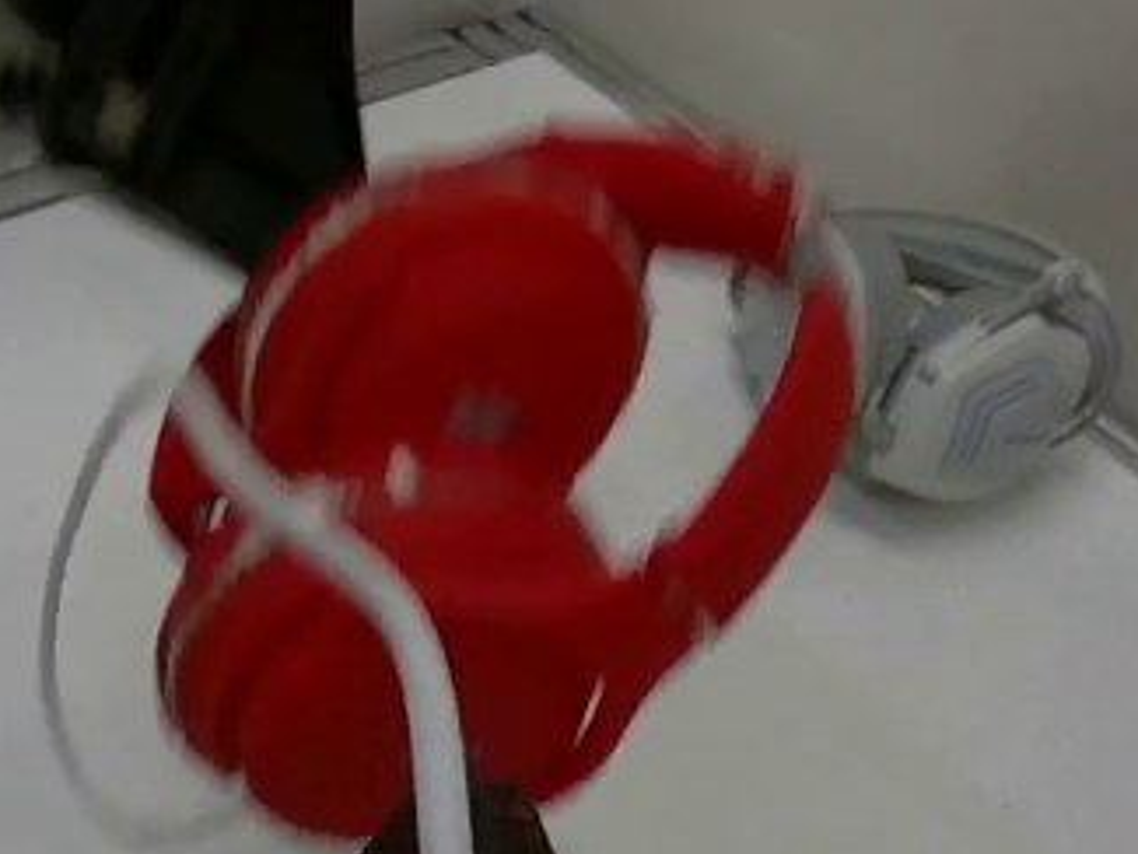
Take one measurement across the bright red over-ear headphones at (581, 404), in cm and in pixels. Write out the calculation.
Physical size ≈ 11.0 cm
Edge pixels: (375, 545), (809, 249)
Size in pixels = sqrt((809 - 375)^2 + (545 - 249)^2) = 525 px
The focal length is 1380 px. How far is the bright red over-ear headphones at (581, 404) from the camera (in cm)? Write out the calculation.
Depth = focal length * physical size / size in pixels = 1380 * 11.0 / 525 = 28.9 cm
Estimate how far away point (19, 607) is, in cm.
52.6
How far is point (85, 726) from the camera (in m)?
0.50
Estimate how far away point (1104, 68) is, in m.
0.66
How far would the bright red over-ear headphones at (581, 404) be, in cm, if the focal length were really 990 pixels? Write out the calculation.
Depth = focal length * physical size / size in pixels = 990 * 11.0 / 525 = 20.7 cm
